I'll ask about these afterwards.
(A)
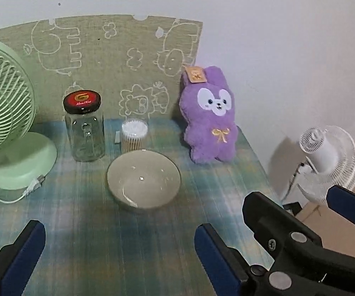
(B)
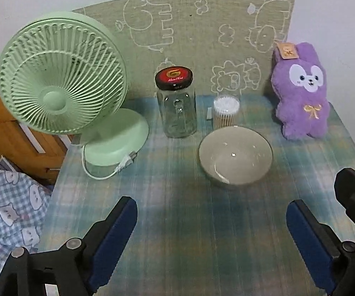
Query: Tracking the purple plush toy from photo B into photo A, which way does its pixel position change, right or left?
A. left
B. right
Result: A
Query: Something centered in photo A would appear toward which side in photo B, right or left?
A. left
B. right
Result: B
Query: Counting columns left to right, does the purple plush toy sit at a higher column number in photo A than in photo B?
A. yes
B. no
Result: B
